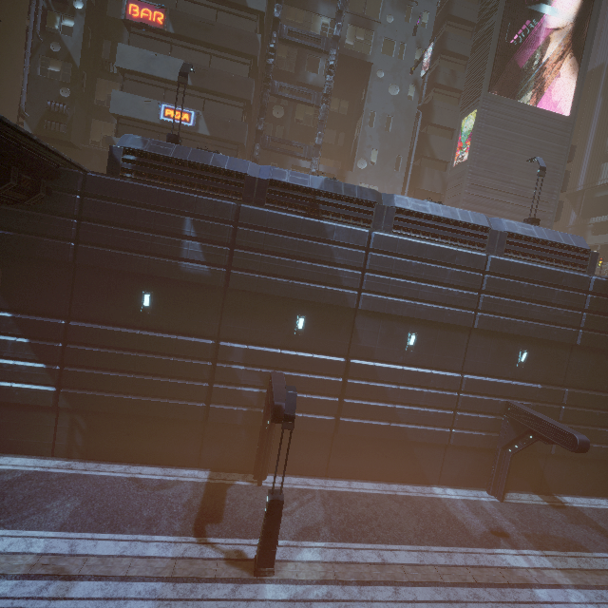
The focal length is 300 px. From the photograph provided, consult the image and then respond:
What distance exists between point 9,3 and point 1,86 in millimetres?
7817

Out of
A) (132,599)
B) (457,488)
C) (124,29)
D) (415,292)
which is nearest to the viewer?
(132,599)

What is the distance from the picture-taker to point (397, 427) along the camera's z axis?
1479cm

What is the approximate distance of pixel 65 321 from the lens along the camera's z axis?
12.4m

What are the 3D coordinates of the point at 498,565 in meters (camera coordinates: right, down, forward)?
(7.22, 9.73, 11.30)

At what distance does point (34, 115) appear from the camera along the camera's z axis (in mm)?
21062

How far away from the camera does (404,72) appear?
25844 mm

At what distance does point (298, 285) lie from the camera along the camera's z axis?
1350cm

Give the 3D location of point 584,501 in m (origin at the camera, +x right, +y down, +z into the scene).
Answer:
(15.27, 10.72, 16.53)

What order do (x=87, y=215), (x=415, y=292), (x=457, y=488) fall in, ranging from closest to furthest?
1. (x=87, y=215)
2. (x=415, y=292)
3. (x=457, y=488)

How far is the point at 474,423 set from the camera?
50.4 feet

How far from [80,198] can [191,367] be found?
8.09 m

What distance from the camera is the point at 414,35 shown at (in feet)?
84.2

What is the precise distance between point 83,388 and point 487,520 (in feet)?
60.9

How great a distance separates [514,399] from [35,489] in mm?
21328

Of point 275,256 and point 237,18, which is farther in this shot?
point 237,18

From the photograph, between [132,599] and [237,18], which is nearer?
[132,599]

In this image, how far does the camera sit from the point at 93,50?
2241 centimetres

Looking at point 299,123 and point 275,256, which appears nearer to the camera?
point 275,256

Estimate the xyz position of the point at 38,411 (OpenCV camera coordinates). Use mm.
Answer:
(-11061, 4492, 12664)

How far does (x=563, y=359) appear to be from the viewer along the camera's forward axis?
16016 mm

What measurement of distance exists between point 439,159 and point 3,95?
144ft

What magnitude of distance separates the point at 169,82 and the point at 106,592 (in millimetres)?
26646
